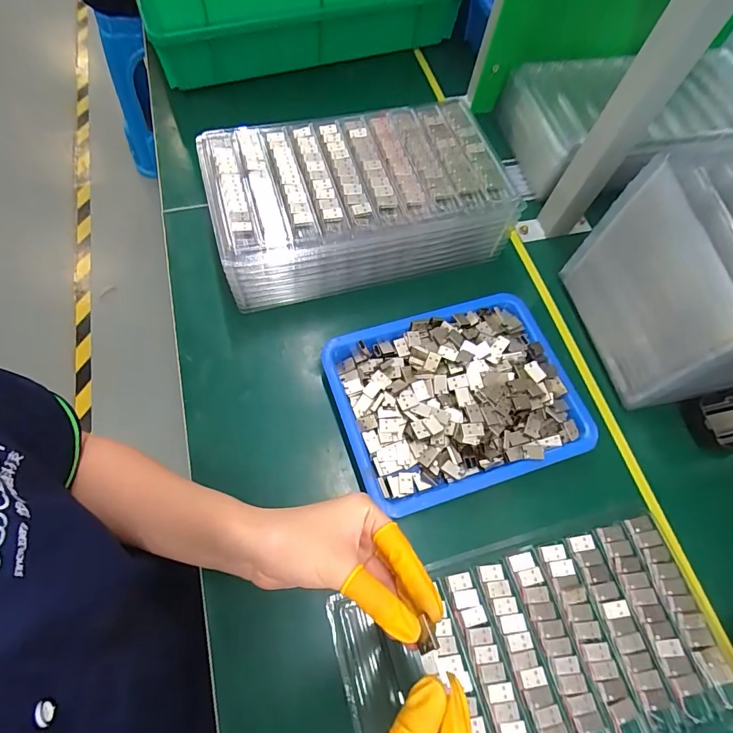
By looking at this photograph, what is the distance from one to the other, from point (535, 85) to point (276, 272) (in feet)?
1.43

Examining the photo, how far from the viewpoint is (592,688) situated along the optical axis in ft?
1.02

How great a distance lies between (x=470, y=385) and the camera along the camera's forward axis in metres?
0.39

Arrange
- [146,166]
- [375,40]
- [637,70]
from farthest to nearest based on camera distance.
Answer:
[146,166] → [375,40] → [637,70]

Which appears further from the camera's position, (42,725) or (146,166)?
(146,166)

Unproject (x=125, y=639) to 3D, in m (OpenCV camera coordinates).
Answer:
(-0.150, 0.170, 0.241)

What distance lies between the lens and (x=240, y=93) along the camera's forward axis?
1.995ft

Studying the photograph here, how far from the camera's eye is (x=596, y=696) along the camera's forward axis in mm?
308

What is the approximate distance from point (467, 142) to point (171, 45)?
0.40m

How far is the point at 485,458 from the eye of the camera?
363mm

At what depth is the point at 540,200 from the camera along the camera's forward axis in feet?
1.71

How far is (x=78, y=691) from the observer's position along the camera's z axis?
0.638 feet

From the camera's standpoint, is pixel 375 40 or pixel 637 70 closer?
pixel 637 70

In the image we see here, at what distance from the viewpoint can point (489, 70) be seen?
567 mm

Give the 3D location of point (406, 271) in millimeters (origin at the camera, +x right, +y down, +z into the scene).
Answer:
(41, -101, 457)

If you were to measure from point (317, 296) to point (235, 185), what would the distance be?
131 millimetres

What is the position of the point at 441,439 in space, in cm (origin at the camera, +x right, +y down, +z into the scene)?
(6.5, 6.6, 37.0)

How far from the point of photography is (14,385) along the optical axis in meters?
0.28

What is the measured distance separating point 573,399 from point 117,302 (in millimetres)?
1543

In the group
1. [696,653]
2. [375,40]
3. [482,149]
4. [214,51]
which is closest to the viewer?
[696,653]

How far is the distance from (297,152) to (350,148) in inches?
2.25

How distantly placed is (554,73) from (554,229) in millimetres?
209

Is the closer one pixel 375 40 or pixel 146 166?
pixel 375 40
